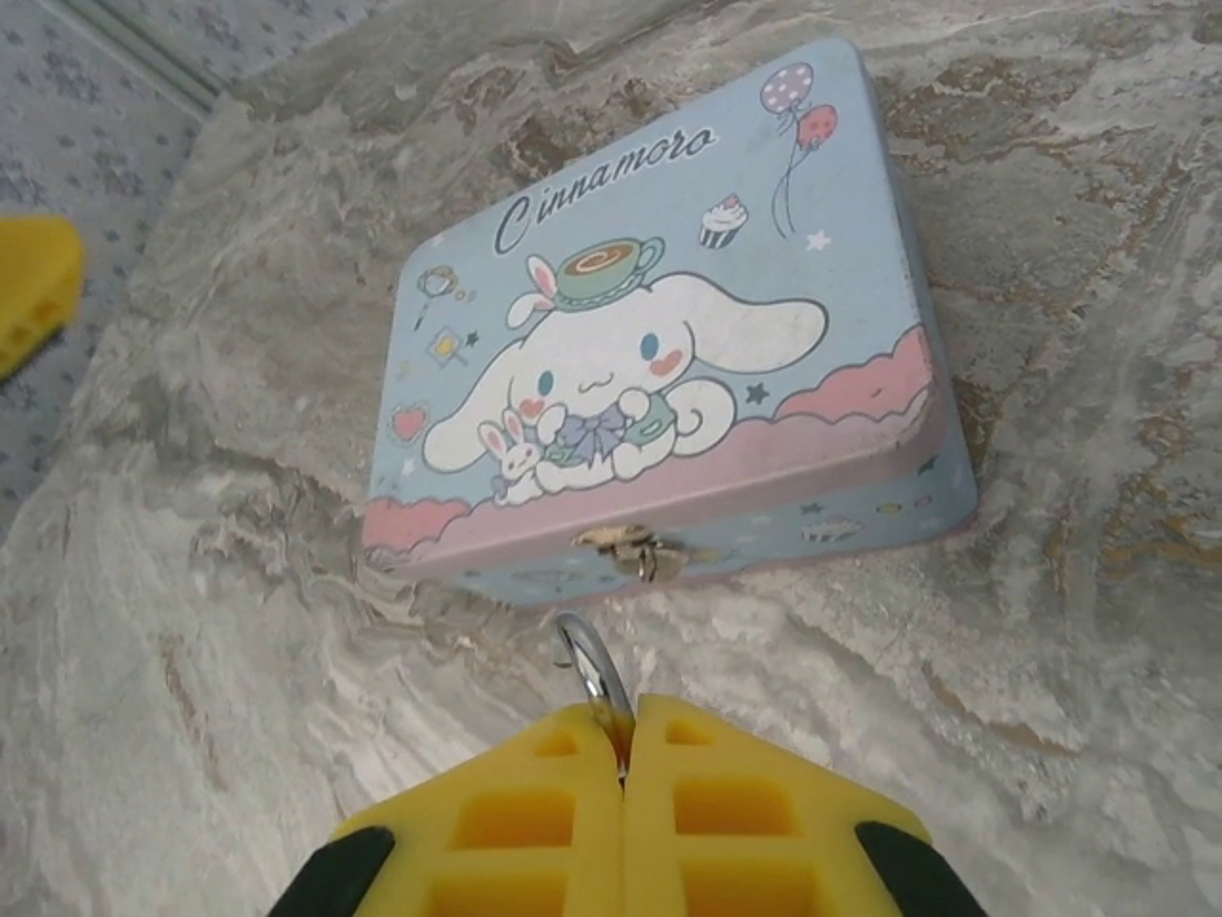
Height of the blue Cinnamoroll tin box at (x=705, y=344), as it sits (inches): 3.0
